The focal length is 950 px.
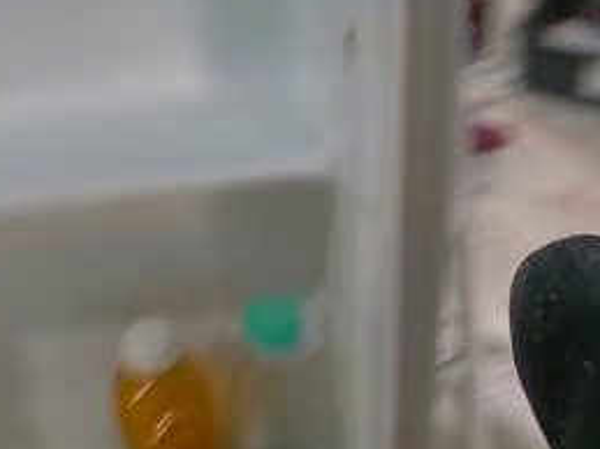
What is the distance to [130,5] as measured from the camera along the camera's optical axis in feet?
1.334

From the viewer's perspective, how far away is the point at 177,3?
0.409m

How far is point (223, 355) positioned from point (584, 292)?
423mm

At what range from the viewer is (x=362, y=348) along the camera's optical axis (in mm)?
474

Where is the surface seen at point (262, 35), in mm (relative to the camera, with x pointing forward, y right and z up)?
(418, -17, 83)

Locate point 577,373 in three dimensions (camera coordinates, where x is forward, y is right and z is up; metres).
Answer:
(0.093, 0.026, -0.014)

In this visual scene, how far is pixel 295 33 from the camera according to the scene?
0.417 m

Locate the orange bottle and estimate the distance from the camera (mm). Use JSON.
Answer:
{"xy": [170, 429], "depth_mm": 517}

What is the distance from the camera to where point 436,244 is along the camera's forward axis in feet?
1.400

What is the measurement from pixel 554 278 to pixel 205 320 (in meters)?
0.407

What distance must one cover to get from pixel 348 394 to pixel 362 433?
0.024 metres

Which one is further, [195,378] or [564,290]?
[195,378]

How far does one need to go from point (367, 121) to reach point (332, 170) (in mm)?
25

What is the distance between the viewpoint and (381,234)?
1.395ft

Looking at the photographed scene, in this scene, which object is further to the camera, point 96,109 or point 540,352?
point 96,109

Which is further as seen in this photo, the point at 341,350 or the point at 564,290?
the point at 341,350

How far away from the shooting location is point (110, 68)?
1.379ft

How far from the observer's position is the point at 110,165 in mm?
392
